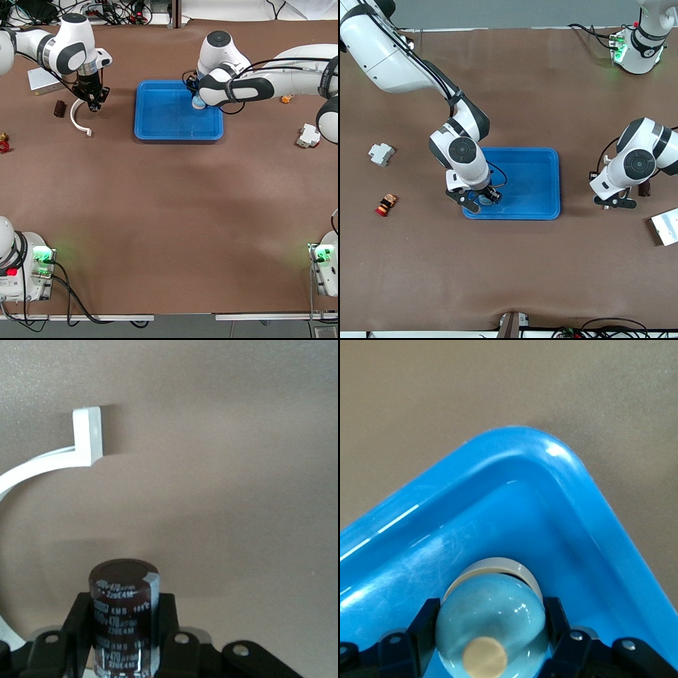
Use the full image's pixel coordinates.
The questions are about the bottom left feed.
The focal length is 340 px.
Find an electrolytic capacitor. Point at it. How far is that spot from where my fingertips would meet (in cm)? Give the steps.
Where the fingertips would meet: pixel (124, 624), depth ≈ 16.4 cm
Electrolytic capacitor: pixel (122, 619), depth ≈ 13.2 cm
Forward = object depth − fingertip depth = 13.2 − 16.4 = -3.2 cm
Right of the fingertips ≈ 0.1 cm
Down from the fingertips ≈ -1.4 cm
Distance = √(forward² + right² + down²) = √((-3.2)² + 0.1² + (-1.4)²) = 3.5 cm
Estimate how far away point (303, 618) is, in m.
0.204
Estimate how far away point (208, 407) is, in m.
0.165
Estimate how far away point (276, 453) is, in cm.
17.1
